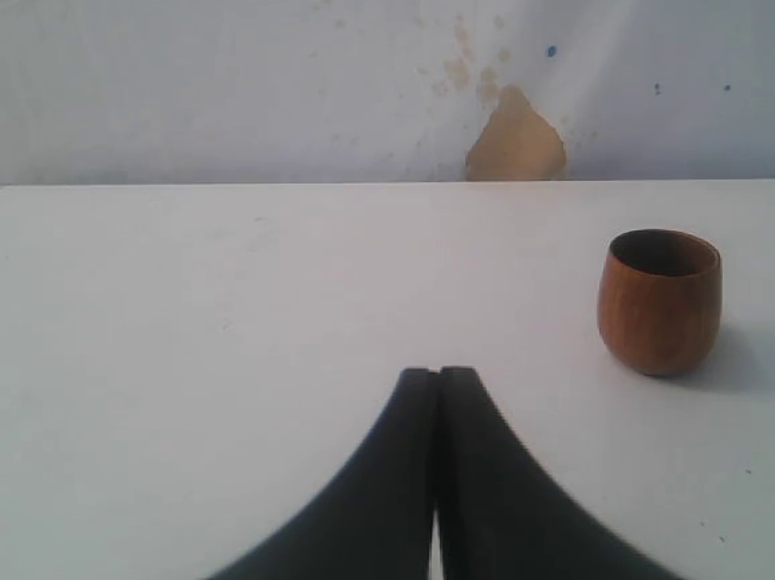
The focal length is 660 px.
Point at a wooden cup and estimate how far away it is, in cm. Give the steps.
Location: (659, 302)
Edges: (652, 375), (667, 231)
Apparent span = sqrt((667 - 652)^2 + (375 - 231)^2) = 145 px
Physical span: about 9.2 cm
Distance from the camera = focal length * physical span / apparent span = 660 * 9.2 / 145 = 41.9 cm
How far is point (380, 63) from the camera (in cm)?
65.7
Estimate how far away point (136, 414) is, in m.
0.412
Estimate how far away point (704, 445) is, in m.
0.369
